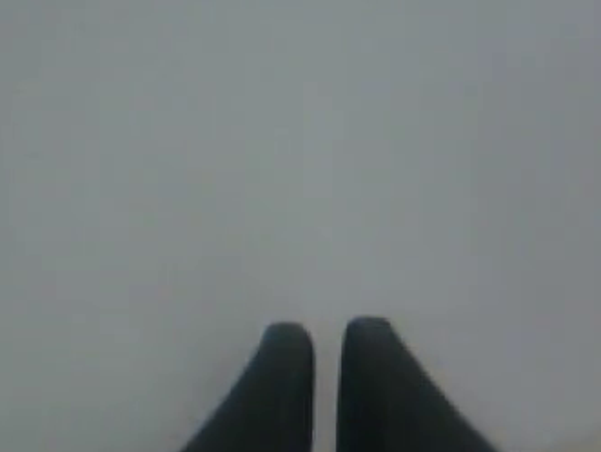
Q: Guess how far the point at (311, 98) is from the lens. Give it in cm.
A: 73.9 cm.
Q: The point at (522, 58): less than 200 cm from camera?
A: Yes.
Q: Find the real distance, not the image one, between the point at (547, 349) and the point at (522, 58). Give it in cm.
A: 28.8 cm.
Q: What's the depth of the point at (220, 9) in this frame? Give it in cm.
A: 68.7 cm.
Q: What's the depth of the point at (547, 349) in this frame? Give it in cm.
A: 88.9 cm.
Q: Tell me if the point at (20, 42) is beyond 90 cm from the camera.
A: No.
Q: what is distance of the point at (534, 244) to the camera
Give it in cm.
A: 86.8 cm.
